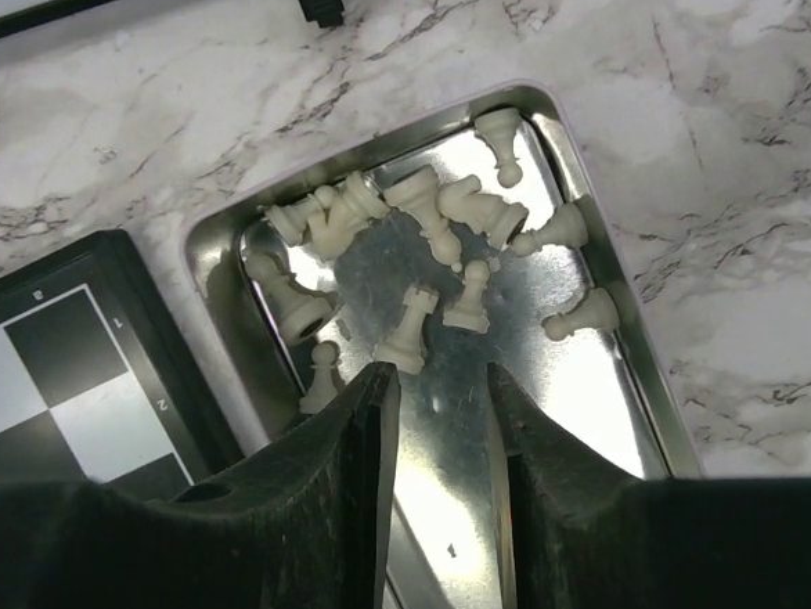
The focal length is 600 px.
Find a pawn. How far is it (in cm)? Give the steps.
Location: (594, 314)
Edges: (548, 337), (613, 304)
Size in the image = √((613 - 548)² + (337 - 304)²) = 73 px
Physical size ≈ 2.5 cm
Depth = focal length · physical size / size in the image = 600 · 2.5 / 73 = 20.5 cm
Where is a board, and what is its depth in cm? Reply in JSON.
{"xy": [40, 386], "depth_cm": 20.4}
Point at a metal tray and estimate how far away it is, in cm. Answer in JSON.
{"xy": [590, 374], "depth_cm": 22.0}
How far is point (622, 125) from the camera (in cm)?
21.2
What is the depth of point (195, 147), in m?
0.211
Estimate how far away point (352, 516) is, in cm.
8.6
